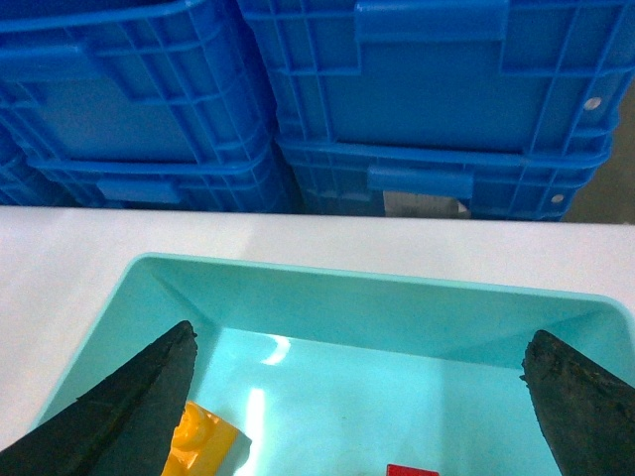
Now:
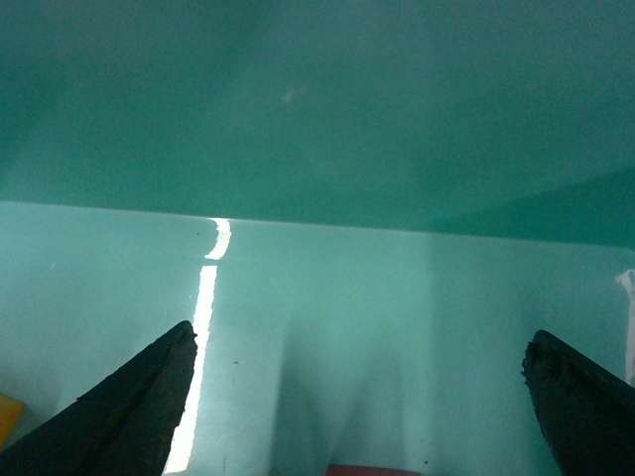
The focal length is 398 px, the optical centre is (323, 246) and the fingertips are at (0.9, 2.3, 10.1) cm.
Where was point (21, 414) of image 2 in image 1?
[235, 436]
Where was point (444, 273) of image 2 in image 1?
[448, 379]
